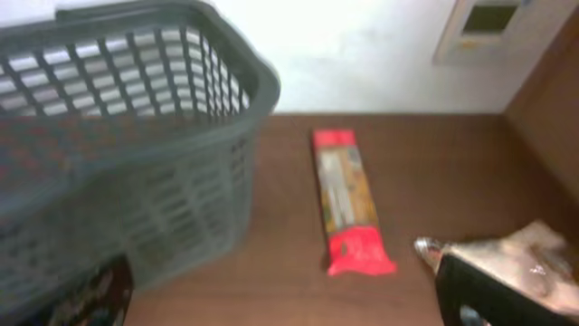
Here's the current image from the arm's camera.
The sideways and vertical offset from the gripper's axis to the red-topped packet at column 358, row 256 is 0.100 m to the right and 0.222 m down.
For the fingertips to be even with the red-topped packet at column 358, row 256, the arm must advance 0.250 m.
